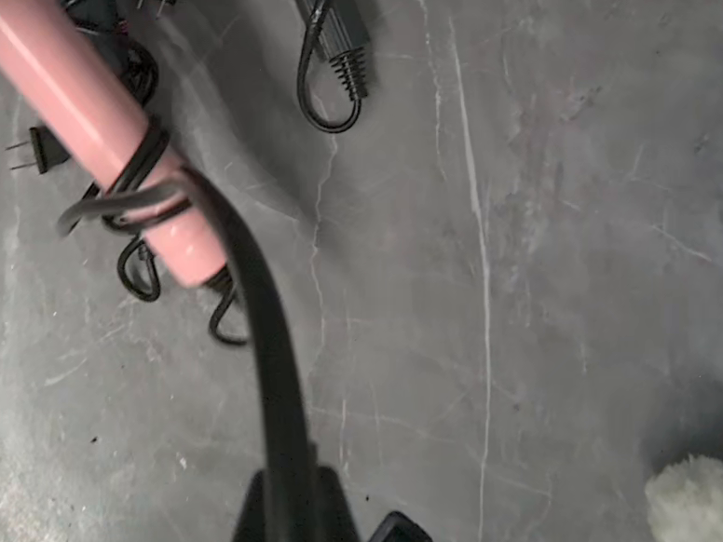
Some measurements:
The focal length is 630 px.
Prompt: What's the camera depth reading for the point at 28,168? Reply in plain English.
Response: Seen from the camera, the point at 28,168 lies at a depth of 13.8 in.

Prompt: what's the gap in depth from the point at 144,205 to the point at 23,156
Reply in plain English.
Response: The point at 23,156 is more remote from the camera than the point at 144,205 by 3.6 in.

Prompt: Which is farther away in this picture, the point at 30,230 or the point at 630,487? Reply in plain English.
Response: Comparing the point at 30,230 with the point at 630,487, the object at greater depth is the point at 630,487.

